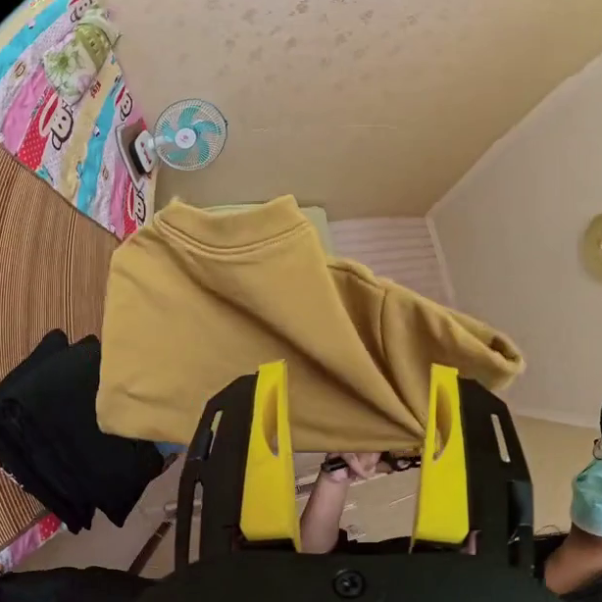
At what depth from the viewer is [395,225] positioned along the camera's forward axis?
116.39 inches

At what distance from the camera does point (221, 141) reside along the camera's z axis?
1.32 m

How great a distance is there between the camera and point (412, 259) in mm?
2857

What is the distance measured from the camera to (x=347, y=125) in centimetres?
177.6

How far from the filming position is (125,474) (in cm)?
48.0

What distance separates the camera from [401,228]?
2.96 m
